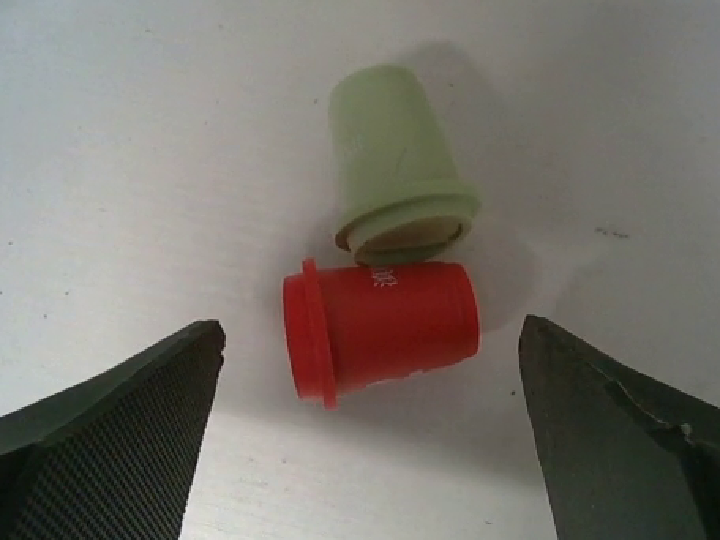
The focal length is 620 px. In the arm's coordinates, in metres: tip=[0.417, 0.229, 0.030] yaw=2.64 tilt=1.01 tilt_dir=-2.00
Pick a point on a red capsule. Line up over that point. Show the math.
Red capsule: at (382, 330)
Spot straight below the gripper: (347, 337)
Gap right in the picture: about 0.008 m
Gap up in the picture: about 0.001 m
Picture right, in the arm's axes = (cos(yaw), sin(yaw)) = (cos(2.64), sin(2.64)) = (-0.877, 0.481)
Picture up, in the arm's axes = (-sin(yaw), cos(yaw)) = (-0.481, -0.877)
Move = gap right * picture right + gap up * picture up = 0.008 * (-0.877, 0.481) + 0.001 * (-0.481, -0.877) = (-0.007, 0.003) m
Goal = tip + move = (0.417, 0.229) + (-0.007, 0.003) = (0.410, 0.232) m
Distance to move = sqrt((-0.007)^2 + 0.003^2) = 0.008 m
Already lined up (within 0.02 m)? 0.008 < 0.02, so yes
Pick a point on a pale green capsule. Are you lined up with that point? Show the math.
Pale green capsule: at (398, 172)
Spot straight below the gripper: (347, 337)
Gap right in the picture: about 0.013 m
Gap up in the picture: about 0.036 m
Picture right, in the arm's axes = (cos(yaw), sin(yaw)) = (cos(2.64), sin(2.64)) = (-0.877, 0.481)
Picture up, in the arm's axes = (-sin(yaw), cos(yaw)) = (-0.481, -0.877)
Move = gap right * picture right + gap up * picture up = 0.013 * (-0.877, 0.481) + 0.036 * (-0.481, -0.877) = (-0.029, -0.025) m
Goal = tip + move = (0.417, 0.229) + (-0.029, -0.025) = (0.388, 0.204) m
Distance to move = sqrt((-0.029)^2 + (-0.025)^2) = 0.038 m
Lined up (within 0.02 m)? 0.038 >= 0.02, so no
